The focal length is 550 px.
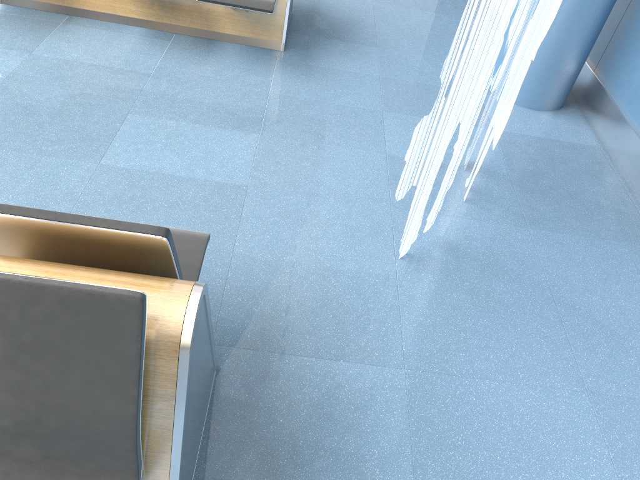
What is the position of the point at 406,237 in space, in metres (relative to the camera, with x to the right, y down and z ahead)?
(0.39, -0.01, 2.48)

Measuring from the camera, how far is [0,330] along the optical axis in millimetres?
1071

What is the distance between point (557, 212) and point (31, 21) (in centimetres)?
356

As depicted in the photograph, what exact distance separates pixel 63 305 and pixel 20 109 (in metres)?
2.36

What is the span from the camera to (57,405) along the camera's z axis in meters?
1.13

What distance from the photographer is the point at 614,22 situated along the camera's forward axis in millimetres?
3846

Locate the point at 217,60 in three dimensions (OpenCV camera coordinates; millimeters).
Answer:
(-691, -1203, 3725)

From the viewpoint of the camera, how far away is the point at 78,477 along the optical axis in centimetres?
125

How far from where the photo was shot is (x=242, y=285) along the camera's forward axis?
2308 mm

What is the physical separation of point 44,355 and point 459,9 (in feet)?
16.9

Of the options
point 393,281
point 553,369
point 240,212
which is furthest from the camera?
point 240,212

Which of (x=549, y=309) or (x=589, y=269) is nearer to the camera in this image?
(x=549, y=309)

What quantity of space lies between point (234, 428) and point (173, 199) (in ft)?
3.96

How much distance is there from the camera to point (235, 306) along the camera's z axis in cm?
222

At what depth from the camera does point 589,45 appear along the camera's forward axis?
3.68 meters

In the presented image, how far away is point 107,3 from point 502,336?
11.2ft

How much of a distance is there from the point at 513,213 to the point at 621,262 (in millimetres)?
580

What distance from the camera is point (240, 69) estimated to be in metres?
3.69

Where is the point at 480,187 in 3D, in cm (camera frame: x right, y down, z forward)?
(90, -29, 311)

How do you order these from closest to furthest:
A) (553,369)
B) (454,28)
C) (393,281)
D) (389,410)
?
(389,410) < (553,369) < (393,281) < (454,28)

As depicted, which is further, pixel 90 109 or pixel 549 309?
pixel 90 109

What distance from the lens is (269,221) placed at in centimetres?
262
